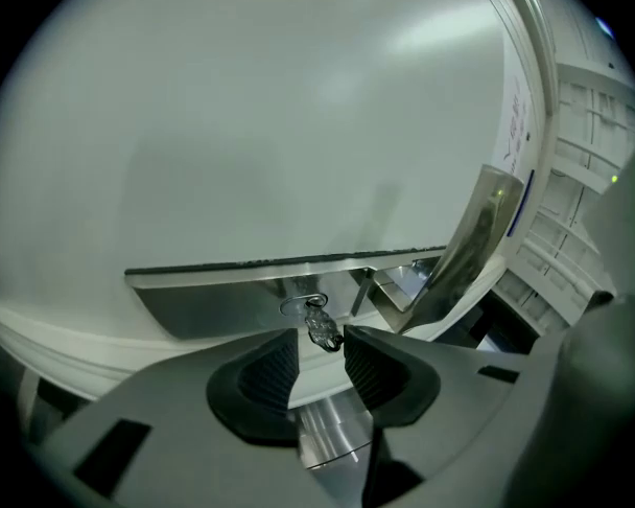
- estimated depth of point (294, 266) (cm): 10
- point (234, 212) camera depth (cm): 7
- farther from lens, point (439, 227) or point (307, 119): point (439, 227)
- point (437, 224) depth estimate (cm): 14
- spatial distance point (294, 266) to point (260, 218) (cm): 3
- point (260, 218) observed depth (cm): 8
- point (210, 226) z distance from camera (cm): 7
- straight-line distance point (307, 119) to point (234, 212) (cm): 6
